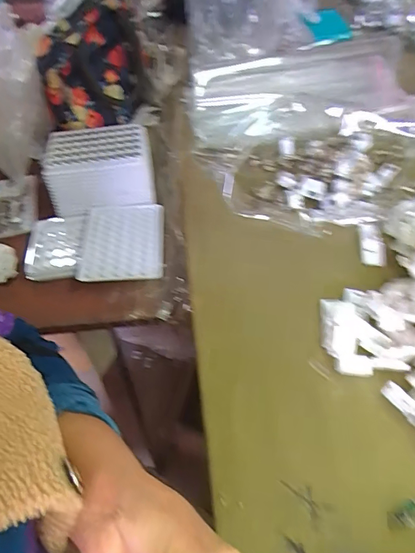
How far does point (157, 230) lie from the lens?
1.852ft

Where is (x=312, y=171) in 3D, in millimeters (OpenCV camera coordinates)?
(130, -131, 544)

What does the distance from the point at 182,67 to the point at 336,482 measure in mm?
708

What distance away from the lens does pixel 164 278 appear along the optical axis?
522 mm

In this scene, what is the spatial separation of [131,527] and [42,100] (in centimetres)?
59.0

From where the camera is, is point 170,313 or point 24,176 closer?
point 170,313

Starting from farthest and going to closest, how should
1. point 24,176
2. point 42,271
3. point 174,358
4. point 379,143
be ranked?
1. point 174,358
2. point 24,176
3. point 379,143
4. point 42,271

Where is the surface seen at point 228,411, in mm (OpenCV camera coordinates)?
(18, 114, 367)

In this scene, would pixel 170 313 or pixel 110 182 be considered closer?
pixel 170 313

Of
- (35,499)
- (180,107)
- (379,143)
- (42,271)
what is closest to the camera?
(35,499)

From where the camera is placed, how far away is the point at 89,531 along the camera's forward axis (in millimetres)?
258

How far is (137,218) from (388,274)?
12.22 inches

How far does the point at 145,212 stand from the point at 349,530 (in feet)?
1.366

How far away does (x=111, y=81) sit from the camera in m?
0.688

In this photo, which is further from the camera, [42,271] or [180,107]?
[180,107]

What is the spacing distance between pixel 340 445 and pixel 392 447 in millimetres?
39

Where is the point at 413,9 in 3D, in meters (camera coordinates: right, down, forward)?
(0.374, -0.486, 0.797)

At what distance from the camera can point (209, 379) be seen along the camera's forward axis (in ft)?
1.262

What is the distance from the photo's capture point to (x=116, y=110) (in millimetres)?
683

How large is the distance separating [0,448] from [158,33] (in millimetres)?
829

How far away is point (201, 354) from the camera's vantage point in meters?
0.400

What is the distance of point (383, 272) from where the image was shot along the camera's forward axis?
0.463m

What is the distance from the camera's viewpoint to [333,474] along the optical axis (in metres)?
0.331
